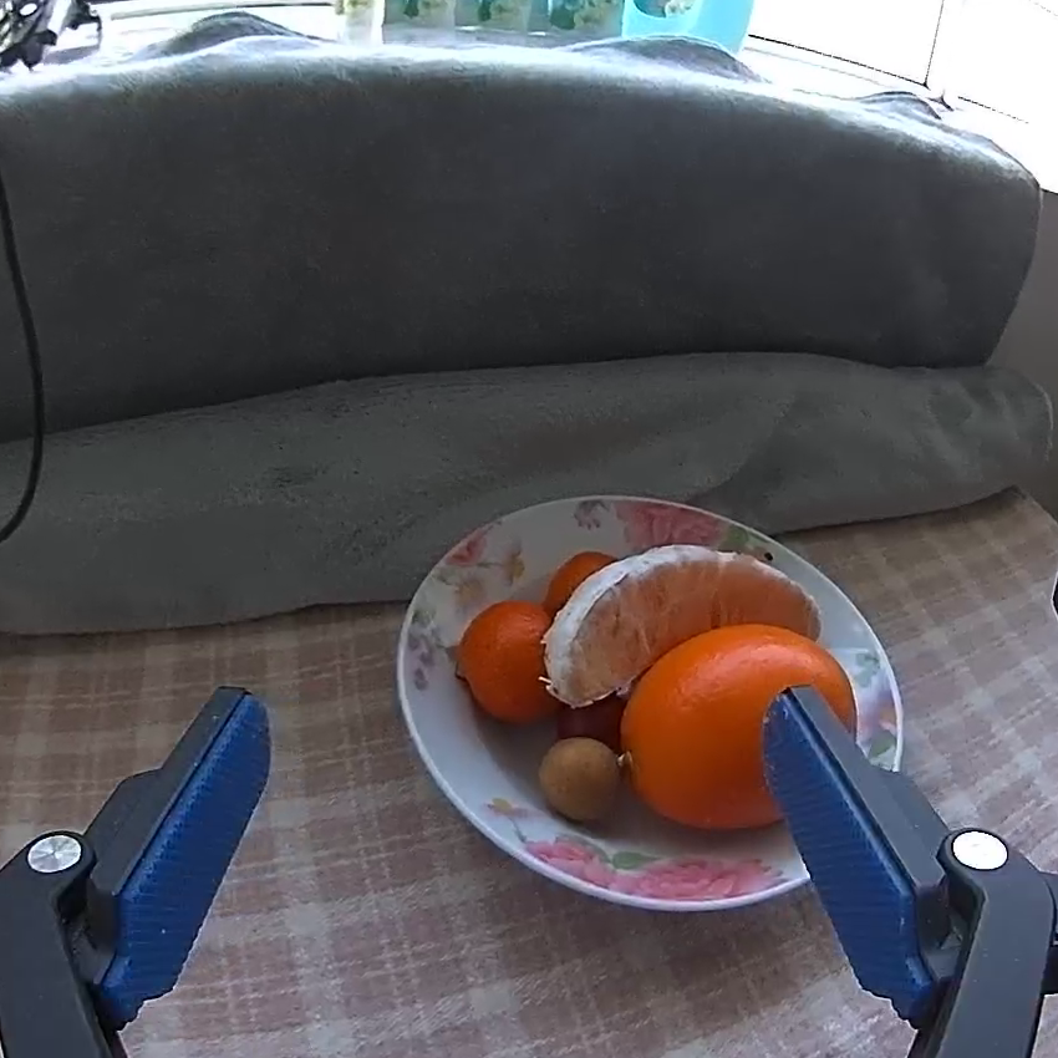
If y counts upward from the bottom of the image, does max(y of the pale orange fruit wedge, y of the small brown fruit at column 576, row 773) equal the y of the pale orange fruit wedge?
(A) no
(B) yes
(B)
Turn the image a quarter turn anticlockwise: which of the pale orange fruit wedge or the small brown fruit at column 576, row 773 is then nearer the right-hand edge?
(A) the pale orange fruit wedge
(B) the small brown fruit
(B)
